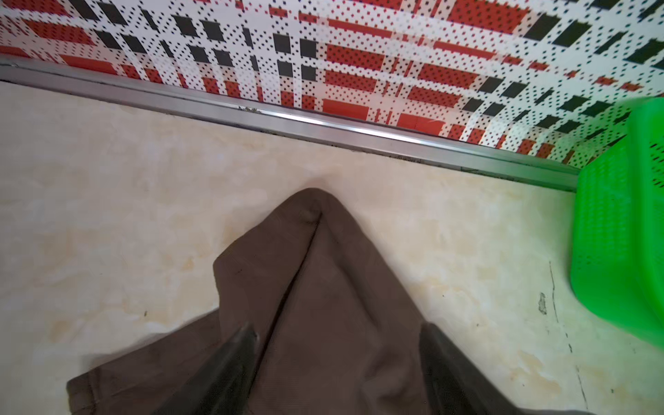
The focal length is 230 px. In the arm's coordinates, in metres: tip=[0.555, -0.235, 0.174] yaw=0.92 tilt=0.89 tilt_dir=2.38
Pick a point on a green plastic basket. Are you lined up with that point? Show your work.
Green plastic basket: at (609, 290)
Where the gripper would land, going straight down: (316, 323)
Gap right in the image ≈ 0.293 m
Gap up in the image ≈ 0.027 m
Image right, in the arm's axes = (cos(yaw), sin(yaw)) = (cos(0.92), sin(0.92)) = (0.606, 0.796)
Image up, in the arm's axes = (-sin(yaw), cos(yaw)) = (-0.796, 0.606)
Move = gap right × image right + gap up × image up = 0.293 × (0.606, 0.796) + 0.027 × (-0.796, 0.606) = (0.156, 0.250) m
Target = tip + move = (0.555, -0.235) + (0.156, 0.250) = (0.711, 0.015) m
Length of the move = √(0.156² + 0.250²) = 0.295 m
Lined up (within 0.02 m)? 0.295 ≥ 0.02, so no
